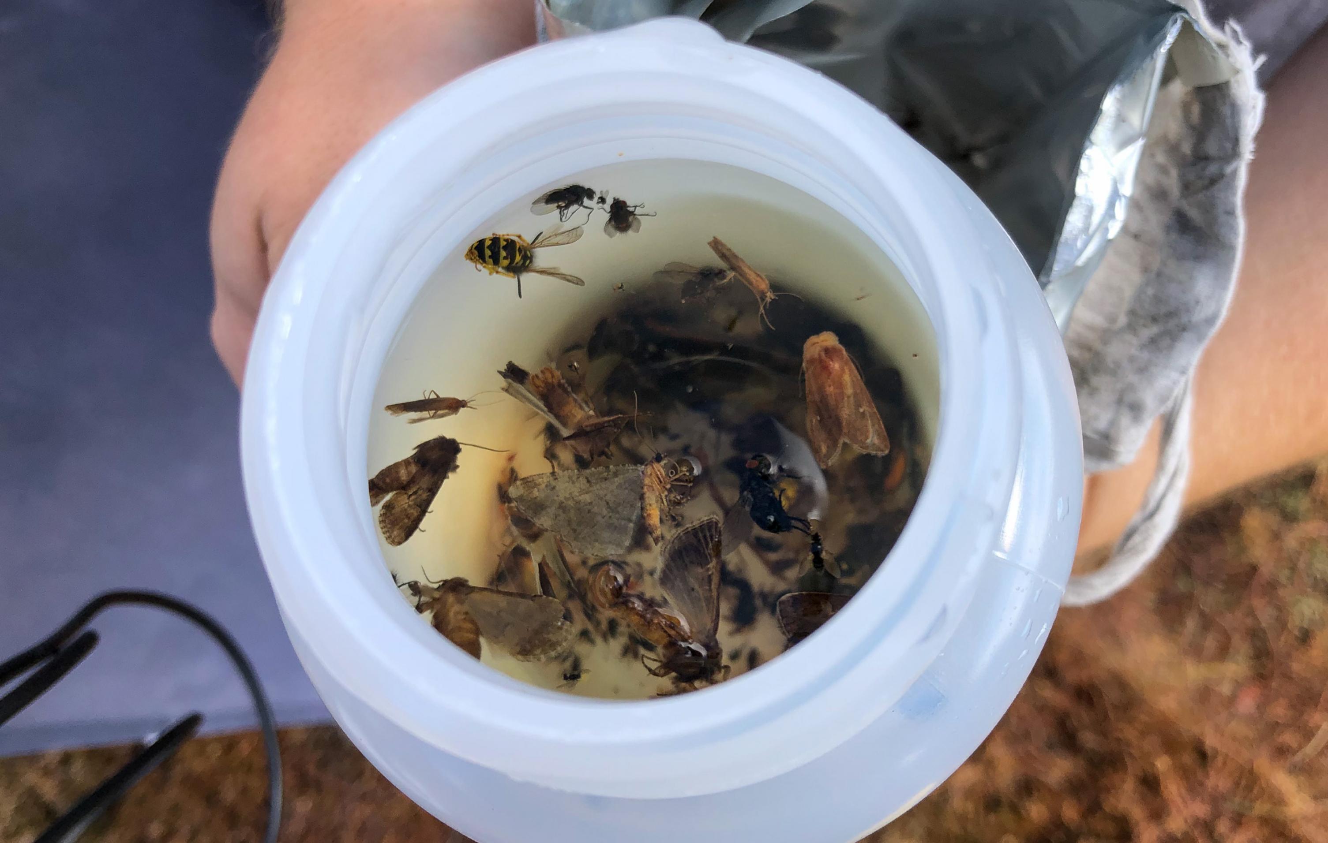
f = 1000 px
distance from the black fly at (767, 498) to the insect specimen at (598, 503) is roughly 0.8 inches
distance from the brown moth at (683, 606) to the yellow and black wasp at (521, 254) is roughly 1.7 inches
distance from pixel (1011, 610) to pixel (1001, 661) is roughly 0.2 inches
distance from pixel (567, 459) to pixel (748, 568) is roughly 1.0 inches
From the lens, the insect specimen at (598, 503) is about 4.5 inches away.
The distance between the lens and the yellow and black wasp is 4.5 inches.
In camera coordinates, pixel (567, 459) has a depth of 4.6 inches.
